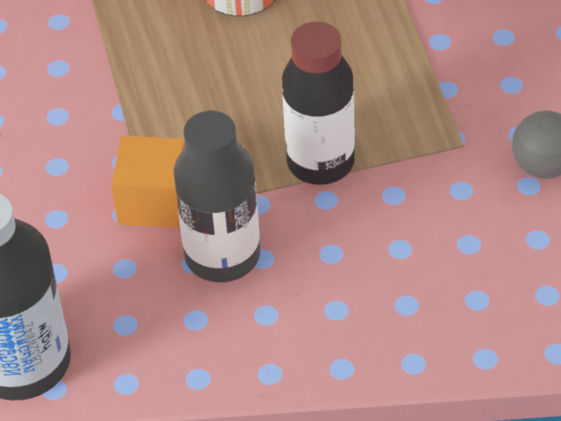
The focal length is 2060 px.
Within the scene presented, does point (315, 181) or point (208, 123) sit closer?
point (208, 123)

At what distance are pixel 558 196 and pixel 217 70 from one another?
243mm

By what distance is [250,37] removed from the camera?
1380 millimetres

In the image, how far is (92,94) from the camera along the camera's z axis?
1357 millimetres

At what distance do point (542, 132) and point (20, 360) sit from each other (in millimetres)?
349

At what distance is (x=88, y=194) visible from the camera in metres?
1.305

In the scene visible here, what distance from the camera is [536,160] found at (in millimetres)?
1270

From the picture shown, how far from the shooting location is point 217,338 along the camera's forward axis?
1.232 metres

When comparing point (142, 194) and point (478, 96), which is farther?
point (478, 96)

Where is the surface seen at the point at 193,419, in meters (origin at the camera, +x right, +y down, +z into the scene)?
(-0.051, 0.122, 1.200)

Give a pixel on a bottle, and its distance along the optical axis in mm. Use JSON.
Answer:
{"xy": [216, 200], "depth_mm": 1195}

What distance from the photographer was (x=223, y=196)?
1.194 meters

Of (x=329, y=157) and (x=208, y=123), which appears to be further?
(x=329, y=157)

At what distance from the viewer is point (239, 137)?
132.6cm

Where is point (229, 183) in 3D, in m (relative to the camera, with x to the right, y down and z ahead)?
(-0.030, -0.015, 1.192)

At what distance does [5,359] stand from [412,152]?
11.92 inches

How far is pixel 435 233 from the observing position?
4.181 ft

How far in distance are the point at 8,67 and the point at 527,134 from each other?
35.3 centimetres

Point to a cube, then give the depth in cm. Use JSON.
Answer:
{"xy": [146, 181], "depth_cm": 125.6}
